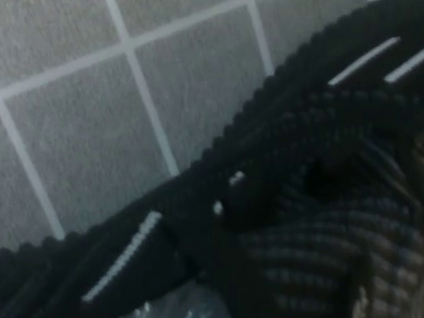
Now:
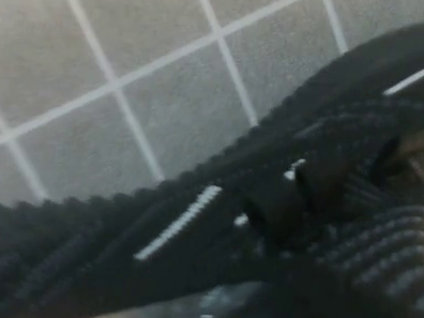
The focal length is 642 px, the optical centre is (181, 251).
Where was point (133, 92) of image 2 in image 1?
[18, 107]
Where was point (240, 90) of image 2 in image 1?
[150, 113]
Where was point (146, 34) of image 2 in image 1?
[37, 38]
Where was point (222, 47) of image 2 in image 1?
[130, 61]
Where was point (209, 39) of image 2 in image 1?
[115, 50]
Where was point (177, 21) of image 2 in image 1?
[76, 26]
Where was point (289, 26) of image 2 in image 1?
[211, 42]
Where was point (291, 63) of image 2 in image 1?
[211, 86]
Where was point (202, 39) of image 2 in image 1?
[107, 49]
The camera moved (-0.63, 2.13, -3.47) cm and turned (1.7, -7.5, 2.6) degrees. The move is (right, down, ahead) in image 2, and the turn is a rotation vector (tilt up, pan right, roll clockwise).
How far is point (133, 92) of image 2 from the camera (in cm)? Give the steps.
In image 1: (18, 107)
Lens distortion: small
With the camera's turn undone = (18, 107) rotated by (-1.7, 7.5, -2.6) degrees = (100, 136)
Shift in y = 136 - 92 = 44 px
Pixels from centre = 136 - 251 = -115 px
Depth = (focal length * move down - pixels from centre * move ahead) / shift = (642 * 2.13 - (-115) * (-3.47)) / 44 = (1367.46 - 399.05) / 44 = 968.41 / 44 = 22.0 cm
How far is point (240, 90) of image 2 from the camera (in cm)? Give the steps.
In image 1: (150, 113)
Lens distortion: small
With the camera's turn undone = (150, 113) rotated by (-1.7, 7.5, -2.6) degrees = (228, 132)
Shift in y = 132 - 90 = 42 px
Pixels from centre = 132 - 251 = -119 px
Depth = (focal length * move down - pixels from centre * move ahead) / shift = (642 * 2.13 - (-119) * (-3.47)) / 42 = (1367.46 - 412.93) / 42 = 954.53 / 42 = 22.7 cm
